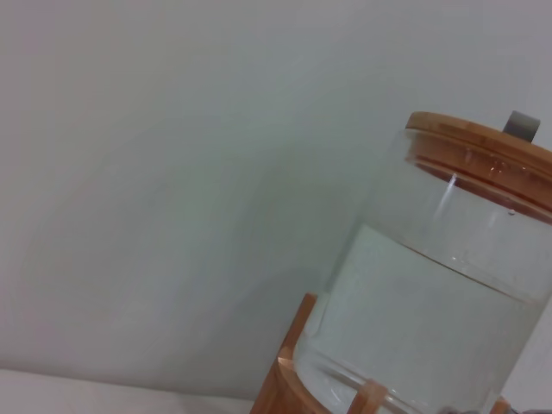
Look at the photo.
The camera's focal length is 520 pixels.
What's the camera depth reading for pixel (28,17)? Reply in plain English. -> Pixel (28,17) has a depth from the camera of 14.5 inches.
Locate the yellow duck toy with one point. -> This image doesn't seem to have a yellow duck toy in it.
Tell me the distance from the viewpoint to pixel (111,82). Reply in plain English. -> The depth of pixel (111,82) is 15.8 inches.
